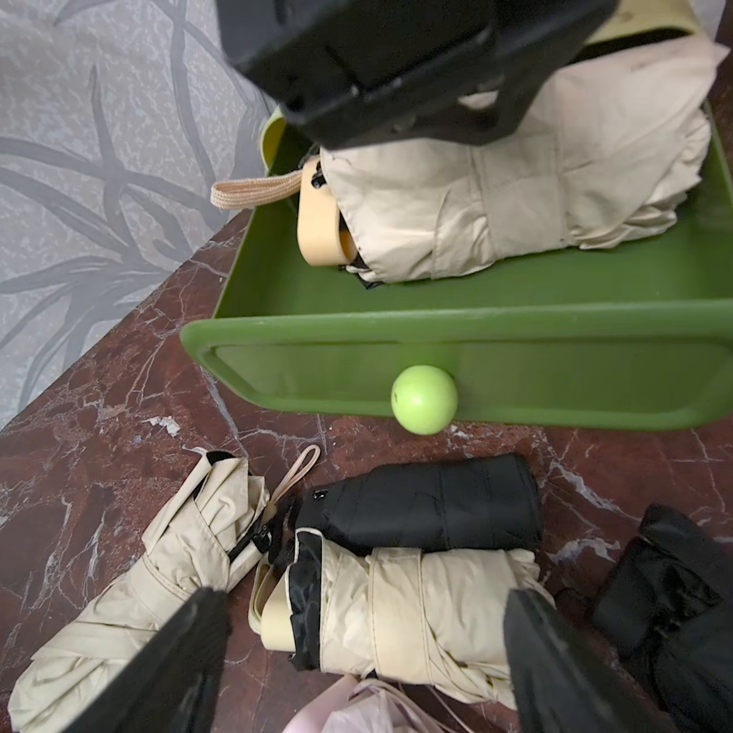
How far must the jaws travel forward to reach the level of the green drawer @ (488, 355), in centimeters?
5.1 cm.
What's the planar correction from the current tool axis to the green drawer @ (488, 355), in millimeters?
Right by 37 mm; up by 36 mm.
